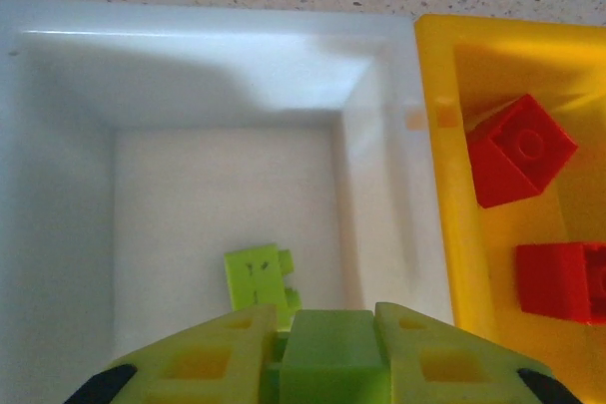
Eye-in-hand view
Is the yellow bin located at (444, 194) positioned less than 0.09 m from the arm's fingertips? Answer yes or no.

Yes

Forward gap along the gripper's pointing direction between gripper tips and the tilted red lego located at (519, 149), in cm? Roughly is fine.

About 8 cm

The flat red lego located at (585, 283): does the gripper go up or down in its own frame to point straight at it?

Down

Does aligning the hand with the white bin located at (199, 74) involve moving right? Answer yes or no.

No

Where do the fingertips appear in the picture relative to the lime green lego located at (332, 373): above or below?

Above

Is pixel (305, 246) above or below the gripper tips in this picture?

Above

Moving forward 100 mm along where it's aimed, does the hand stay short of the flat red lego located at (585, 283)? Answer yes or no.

No

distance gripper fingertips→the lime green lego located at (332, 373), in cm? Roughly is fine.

About 3 cm

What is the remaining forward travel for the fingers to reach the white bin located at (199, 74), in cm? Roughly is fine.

About 6 cm

